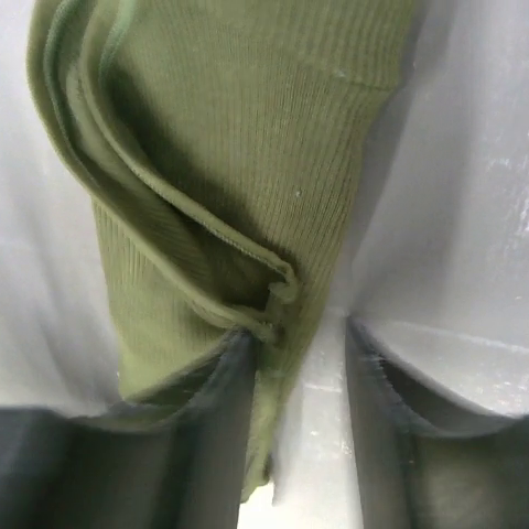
<question>Where does the ribbed green cloth near x=209, y=120 sit, left or right, with respect to the gripper?</question>
<answer>Left, no doubt.</answer>
